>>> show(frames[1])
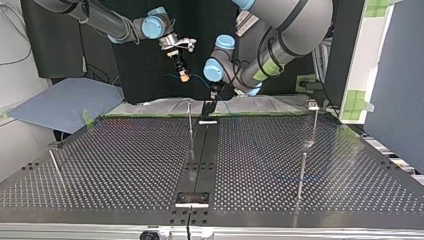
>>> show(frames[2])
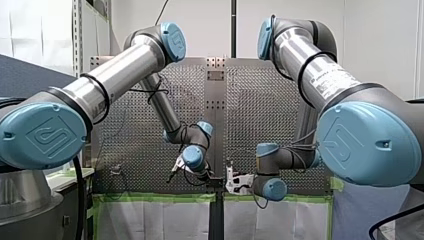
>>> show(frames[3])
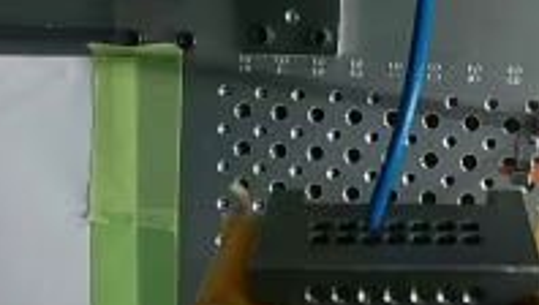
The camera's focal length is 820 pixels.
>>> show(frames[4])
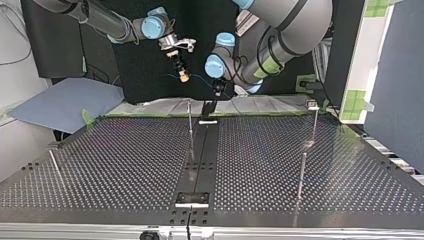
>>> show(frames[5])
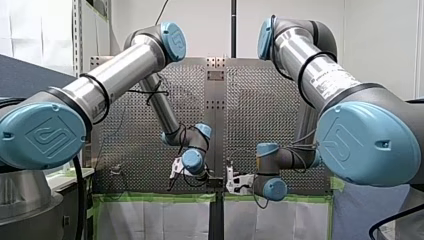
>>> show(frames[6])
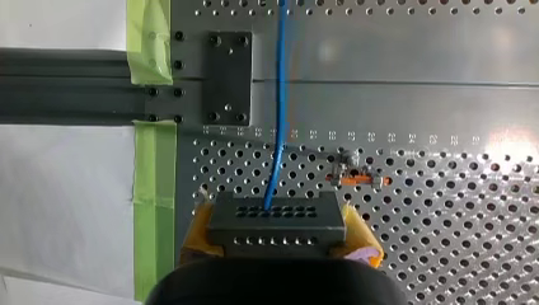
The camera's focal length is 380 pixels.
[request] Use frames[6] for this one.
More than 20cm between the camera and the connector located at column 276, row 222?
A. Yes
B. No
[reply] B
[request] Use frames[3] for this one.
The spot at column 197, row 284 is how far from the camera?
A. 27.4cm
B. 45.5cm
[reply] B
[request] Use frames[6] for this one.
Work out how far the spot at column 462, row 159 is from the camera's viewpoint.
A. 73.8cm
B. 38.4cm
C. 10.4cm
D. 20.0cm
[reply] B
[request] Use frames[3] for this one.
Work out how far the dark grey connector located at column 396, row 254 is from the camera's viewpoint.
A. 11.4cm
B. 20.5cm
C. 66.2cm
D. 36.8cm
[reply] A
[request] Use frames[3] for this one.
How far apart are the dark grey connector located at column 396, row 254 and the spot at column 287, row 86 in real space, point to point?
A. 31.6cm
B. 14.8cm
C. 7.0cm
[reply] A
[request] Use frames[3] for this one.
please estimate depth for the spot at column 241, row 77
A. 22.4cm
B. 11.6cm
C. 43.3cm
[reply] C
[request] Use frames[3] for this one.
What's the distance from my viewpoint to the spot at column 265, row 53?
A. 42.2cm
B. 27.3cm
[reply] A
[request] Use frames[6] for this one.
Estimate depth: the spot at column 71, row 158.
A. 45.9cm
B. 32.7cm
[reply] A
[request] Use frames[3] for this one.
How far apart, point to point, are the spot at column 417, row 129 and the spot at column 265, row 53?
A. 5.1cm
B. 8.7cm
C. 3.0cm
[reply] B
